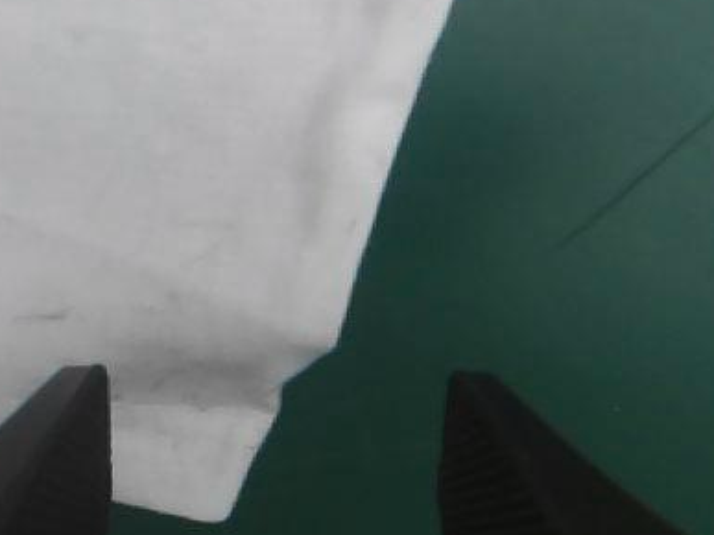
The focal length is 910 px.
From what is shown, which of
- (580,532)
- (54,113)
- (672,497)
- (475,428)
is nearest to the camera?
(580,532)

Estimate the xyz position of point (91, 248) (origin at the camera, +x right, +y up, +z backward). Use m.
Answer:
(-0.049, 0.003, -0.163)

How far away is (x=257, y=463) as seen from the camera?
0.614 feet

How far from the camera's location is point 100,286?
16.6 centimetres

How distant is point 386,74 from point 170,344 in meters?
0.064

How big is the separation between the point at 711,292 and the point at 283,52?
0.090m

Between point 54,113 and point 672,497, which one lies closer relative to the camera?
point 54,113

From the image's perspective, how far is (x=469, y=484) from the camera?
0.112 m

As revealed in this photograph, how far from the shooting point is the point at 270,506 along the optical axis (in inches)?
7.51

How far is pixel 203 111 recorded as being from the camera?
6.15 inches

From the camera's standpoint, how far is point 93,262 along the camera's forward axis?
0.164m

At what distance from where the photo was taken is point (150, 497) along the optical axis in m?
0.183

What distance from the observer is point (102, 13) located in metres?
0.148

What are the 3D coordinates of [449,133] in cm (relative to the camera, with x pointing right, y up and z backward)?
(1.6, 2.4, -16.2)

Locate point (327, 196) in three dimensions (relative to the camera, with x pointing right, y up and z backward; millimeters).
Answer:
(-5, 13, -164)

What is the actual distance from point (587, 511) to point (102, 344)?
0.349 ft

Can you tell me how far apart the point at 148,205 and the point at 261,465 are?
60mm

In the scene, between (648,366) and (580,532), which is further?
(648,366)

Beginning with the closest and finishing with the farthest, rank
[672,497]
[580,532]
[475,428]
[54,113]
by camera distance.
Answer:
[580,532] → [475,428] → [54,113] → [672,497]

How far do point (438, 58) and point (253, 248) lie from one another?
0.047 meters

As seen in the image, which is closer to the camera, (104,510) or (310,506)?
(104,510)

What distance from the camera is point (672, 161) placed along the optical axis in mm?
166
